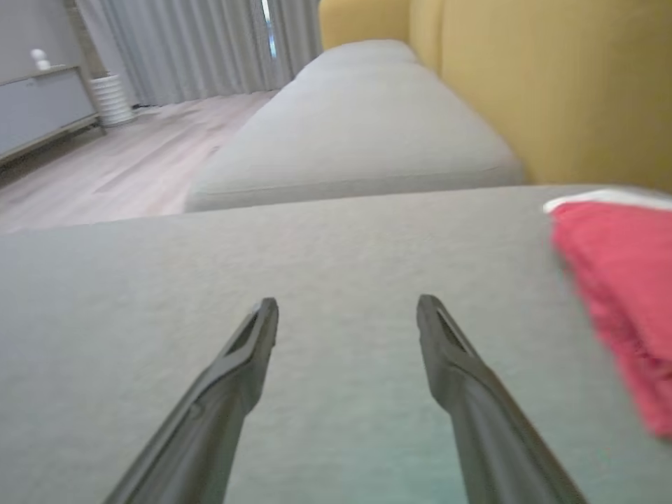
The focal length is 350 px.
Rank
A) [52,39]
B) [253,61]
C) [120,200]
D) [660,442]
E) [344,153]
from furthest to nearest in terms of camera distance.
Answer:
[253,61], [52,39], [120,200], [344,153], [660,442]

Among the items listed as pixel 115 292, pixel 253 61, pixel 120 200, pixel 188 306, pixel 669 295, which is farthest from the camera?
pixel 253 61

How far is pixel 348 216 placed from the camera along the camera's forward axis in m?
0.327

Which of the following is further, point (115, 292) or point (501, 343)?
point (115, 292)

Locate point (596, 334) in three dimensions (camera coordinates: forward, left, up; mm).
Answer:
(180, -142, -45)

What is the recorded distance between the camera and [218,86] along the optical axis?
11.499 feet

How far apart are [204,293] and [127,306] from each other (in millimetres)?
54

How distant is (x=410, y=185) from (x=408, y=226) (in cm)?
23.3

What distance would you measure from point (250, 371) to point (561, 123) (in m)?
0.550

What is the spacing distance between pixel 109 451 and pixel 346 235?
0.211m

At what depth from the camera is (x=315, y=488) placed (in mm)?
133

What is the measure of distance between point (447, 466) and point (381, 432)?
3.0cm

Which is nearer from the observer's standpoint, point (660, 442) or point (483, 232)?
point (660, 442)

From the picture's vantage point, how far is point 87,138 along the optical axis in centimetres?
272.6

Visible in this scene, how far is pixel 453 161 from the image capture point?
51.5cm

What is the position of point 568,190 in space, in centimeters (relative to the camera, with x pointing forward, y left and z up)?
(35.7, -24.2, 6.5)

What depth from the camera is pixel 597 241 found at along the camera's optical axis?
0.199 meters

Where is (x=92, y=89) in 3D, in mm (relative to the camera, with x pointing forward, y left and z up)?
(2609, 1796, 1193)

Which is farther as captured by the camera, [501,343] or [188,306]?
[188,306]

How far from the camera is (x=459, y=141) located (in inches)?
21.98

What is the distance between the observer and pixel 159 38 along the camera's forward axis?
3309 millimetres

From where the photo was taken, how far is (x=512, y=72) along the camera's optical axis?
2.043 ft

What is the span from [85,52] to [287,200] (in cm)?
333.0
